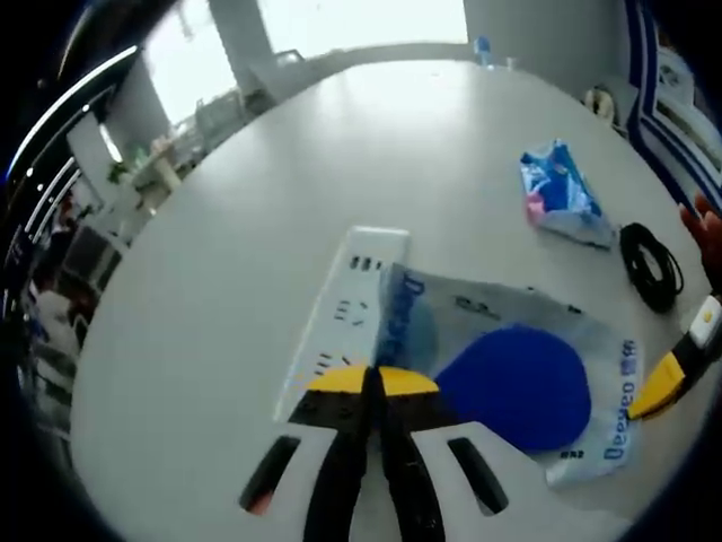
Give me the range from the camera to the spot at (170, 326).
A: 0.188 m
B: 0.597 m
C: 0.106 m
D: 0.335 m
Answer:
A
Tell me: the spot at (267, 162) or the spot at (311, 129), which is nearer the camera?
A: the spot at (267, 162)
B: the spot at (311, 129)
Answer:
A
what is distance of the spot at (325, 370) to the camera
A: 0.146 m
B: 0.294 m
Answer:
A
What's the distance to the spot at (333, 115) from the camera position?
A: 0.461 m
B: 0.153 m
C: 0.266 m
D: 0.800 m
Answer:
A
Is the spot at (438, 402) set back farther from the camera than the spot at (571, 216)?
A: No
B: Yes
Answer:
A
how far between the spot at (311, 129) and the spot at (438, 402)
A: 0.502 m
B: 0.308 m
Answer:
A
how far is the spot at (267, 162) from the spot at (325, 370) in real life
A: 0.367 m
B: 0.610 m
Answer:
A
